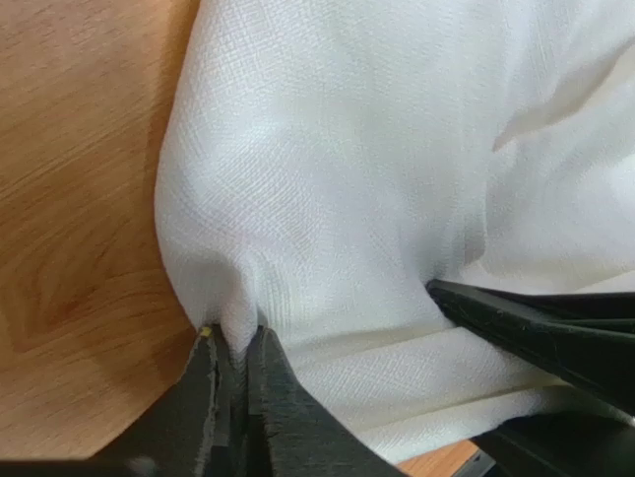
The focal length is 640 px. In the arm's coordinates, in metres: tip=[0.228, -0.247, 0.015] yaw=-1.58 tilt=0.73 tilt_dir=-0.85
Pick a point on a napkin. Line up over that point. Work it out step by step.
Napkin: pixel (375, 124)
Spot straight below the gripper: (228, 333)
Gap right in the image: about 0.041 m
Gap up in the image: about 0.046 m
Image right, in the arm's axes = (cos(yaw), sin(yaw)) = (cos(-1.58), sin(-1.58)) = (-0.009, -1.000)
Image up, in the arm's axes = (-sin(yaw), cos(yaw)) = (1.000, -0.009)
Move = gap right * image right + gap up * image up = 0.041 * (-0.009, -1.000) + 0.046 * (1.000, -0.009) = (0.046, -0.041) m
Goal = tip + move = (0.228, -0.247) + (0.046, -0.041) = (0.274, -0.288) m
Length of the move = sqrt(0.046^2 + (-0.041)^2) = 0.062 m
Lined up before the move (within 0.02 m)? 0.062 >= 0.02, so no
